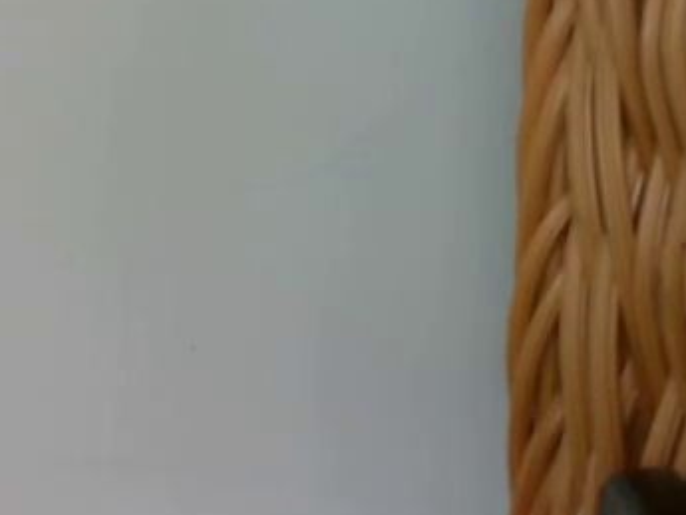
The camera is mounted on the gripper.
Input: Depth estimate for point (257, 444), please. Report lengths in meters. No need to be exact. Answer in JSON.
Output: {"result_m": 0.27}
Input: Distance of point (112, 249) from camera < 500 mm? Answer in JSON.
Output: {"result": true}
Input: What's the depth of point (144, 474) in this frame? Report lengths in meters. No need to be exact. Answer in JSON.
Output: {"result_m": 0.26}
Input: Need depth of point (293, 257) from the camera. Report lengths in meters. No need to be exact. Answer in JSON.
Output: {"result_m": 0.27}
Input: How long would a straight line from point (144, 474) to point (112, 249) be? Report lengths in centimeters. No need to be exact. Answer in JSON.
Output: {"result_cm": 5}
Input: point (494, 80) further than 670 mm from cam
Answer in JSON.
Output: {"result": false}
